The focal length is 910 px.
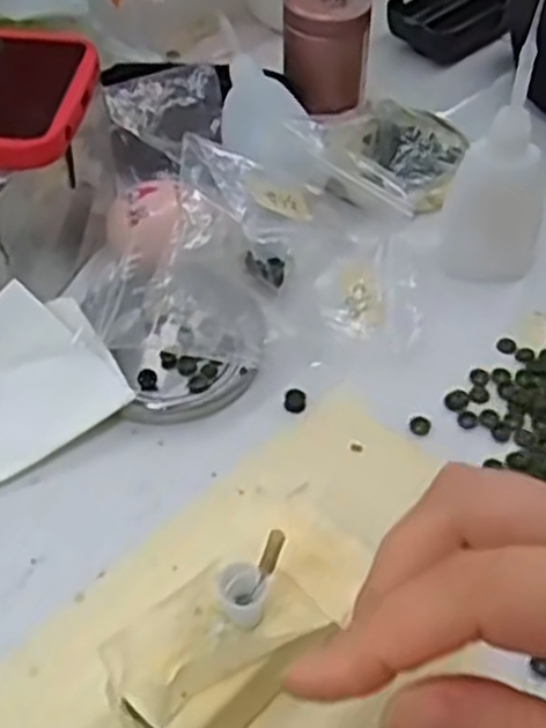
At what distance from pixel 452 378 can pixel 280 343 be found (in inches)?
2.83

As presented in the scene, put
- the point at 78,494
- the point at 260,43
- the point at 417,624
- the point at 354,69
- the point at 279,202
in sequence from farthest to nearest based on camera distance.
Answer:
the point at 260,43
the point at 354,69
the point at 279,202
the point at 78,494
the point at 417,624

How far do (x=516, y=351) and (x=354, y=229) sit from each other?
0.098m

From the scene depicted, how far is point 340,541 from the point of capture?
0.286m

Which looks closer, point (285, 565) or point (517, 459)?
point (285, 565)

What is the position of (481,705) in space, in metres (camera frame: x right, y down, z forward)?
(0.042, 0.068, 0.181)

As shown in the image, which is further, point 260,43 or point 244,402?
point 260,43

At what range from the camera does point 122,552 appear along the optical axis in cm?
32.0

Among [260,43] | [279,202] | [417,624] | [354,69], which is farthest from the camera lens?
[260,43]

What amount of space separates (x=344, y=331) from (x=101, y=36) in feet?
0.742

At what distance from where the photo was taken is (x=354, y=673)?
0.602 ft

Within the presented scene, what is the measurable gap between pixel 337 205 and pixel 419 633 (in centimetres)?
27.4

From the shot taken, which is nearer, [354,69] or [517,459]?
[517,459]

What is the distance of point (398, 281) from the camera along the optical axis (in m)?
0.395

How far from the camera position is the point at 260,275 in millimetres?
398

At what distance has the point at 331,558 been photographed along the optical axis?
280 millimetres

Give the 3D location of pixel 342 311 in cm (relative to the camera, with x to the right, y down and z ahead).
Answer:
(3.0, -2.3, 39.0)

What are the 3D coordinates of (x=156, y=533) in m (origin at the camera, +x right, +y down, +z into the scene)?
(-0.040, 0.059, 0.325)

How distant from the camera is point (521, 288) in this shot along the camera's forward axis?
399 mm

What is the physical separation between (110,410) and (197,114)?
0.172m

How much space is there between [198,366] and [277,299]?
4.8 cm

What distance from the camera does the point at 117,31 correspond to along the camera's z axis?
49.4 centimetres

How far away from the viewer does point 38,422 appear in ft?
1.135
